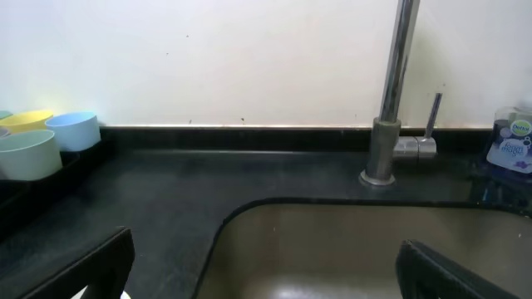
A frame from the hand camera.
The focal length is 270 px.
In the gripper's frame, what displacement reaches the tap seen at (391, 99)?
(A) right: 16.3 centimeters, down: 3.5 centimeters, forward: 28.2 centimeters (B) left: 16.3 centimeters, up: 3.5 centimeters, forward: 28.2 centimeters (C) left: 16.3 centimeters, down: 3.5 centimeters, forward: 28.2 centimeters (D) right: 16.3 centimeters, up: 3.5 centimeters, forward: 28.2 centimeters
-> (A) right: 16.3 centimeters, down: 3.5 centimeters, forward: 28.2 centimeters
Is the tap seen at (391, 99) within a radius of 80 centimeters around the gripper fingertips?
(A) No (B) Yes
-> (B) Yes
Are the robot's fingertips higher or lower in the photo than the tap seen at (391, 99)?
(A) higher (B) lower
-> (B) lower
